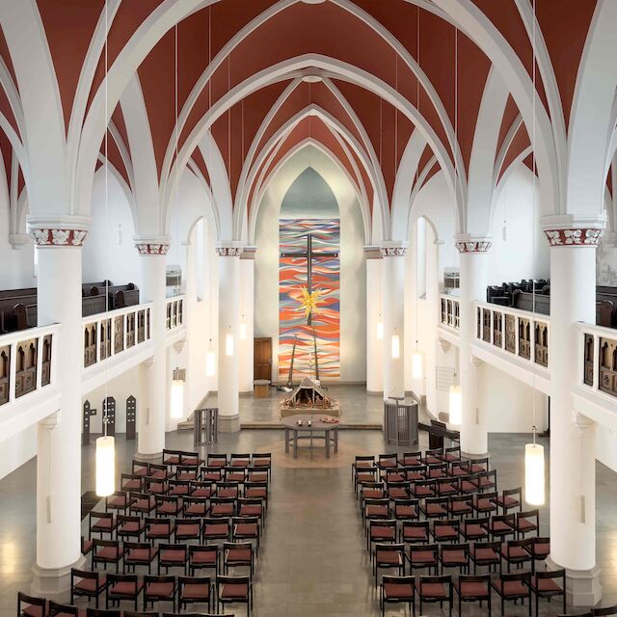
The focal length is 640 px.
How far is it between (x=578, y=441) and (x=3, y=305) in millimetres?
10006

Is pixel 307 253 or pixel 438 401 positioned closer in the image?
pixel 438 401

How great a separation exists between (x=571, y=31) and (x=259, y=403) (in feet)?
62.3

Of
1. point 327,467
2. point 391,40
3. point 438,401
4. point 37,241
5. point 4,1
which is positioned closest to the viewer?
point 4,1

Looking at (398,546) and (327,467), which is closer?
(398,546)

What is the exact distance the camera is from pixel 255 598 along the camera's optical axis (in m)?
10.1

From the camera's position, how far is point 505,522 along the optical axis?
1139cm

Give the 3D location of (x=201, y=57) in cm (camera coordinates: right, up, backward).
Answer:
(-235, 548, -1396)

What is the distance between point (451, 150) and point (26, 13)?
968 centimetres

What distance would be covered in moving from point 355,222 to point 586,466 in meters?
20.4

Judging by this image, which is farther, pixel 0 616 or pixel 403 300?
pixel 403 300

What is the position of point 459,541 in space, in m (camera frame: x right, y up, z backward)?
(2.76, -4.26, -11.70)

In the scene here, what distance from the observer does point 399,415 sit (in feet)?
64.2

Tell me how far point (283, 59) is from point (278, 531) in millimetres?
11164

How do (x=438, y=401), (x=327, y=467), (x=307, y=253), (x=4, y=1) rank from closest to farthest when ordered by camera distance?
(x=4, y=1) < (x=327, y=467) < (x=438, y=401) < (x=307, y=253)

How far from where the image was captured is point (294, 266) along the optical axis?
97.1ft

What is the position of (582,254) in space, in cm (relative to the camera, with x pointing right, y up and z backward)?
(425, 83, -992)

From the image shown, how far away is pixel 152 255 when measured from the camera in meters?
16.2

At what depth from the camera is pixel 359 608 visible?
32.2 ft

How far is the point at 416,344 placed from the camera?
2219 cm

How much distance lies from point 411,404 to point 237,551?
1021cm

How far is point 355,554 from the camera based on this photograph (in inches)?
464

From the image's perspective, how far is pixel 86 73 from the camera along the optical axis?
30.9ft
